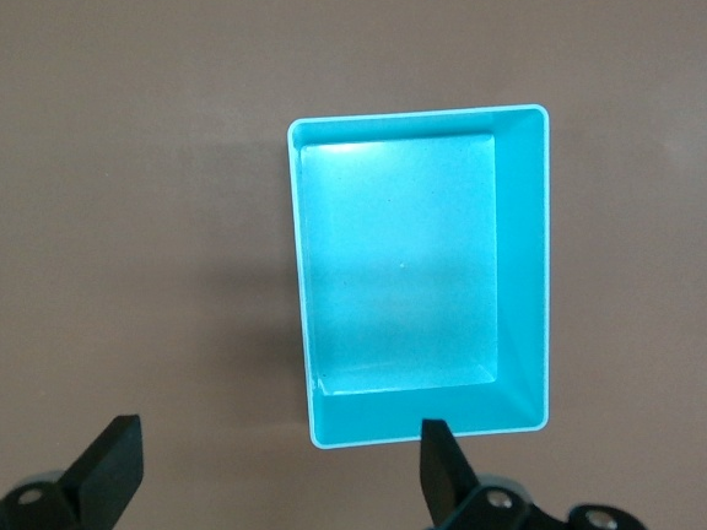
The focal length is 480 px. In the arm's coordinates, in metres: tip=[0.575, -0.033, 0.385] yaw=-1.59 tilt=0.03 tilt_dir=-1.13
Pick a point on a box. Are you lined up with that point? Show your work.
Box: at (524, 268)
Going straight down, the gripper lands at: (296, 275)
Error right in the picture ≈ 0.239 m
Error up in the picture ≈ 0.012 m
Picture right, in the arm's axes = (cos(yaw), sin(yaw)) = (cos(-1.59), sin(-1.59)) = (-0.019, -1.000)
Picture up, in the arm's axes = (-sin(yaw), cos(yaw)) = (1.000, -0.019)
Move = error right × picture right + error up × picture up = 0.239 × (-0.019, -1.000) + 0.012 × (1.000, -0.019) = (0.007, -0.239) m
New position = tip + move = (0.575, -0.033) + (0.007, -0.239) = (0.582, -0.272) m
Length of the move = √(0.007² + (-0.239)²) = 0.239 m
Lined up (within 0.02 m)? 0.239 ≥ 0.02, so no
